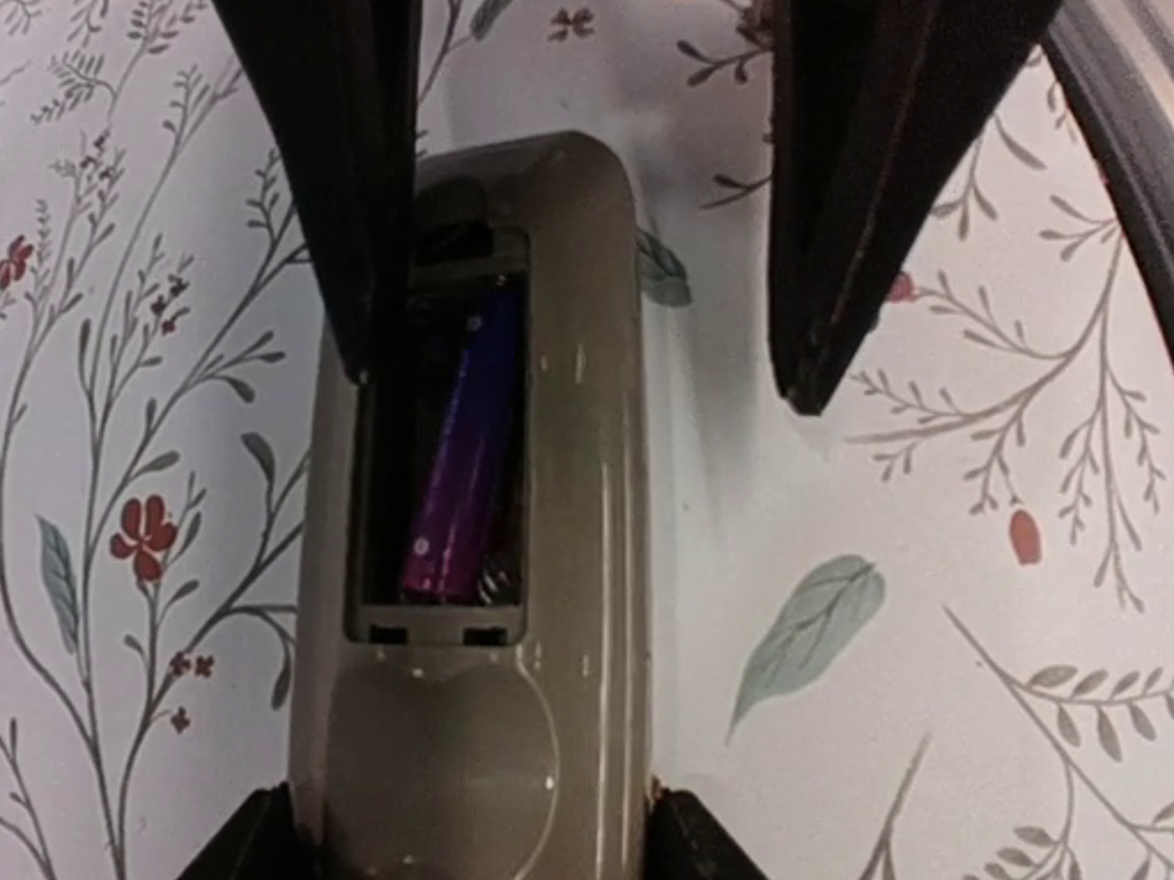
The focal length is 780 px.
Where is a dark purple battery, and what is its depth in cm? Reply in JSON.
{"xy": [444, 554], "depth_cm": 9.6}
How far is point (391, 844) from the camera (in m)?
0.09
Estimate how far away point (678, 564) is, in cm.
11.0
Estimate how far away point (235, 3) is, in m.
0.07
